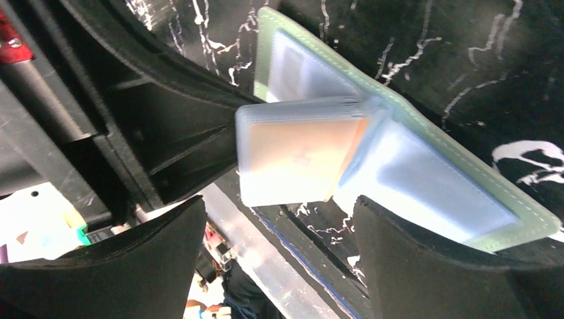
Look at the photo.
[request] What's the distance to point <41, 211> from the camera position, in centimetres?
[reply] Approximately 31.3 cm.
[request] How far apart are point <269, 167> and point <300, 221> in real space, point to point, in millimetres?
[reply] It's about 164 mm.
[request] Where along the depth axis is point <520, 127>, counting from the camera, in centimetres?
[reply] About 9.8 cm.
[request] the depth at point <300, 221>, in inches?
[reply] 11.6 in from the camera.
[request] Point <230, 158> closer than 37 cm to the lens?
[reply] Yep.
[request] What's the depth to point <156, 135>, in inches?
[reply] The camera is 5.1 in from point <156, 135>.
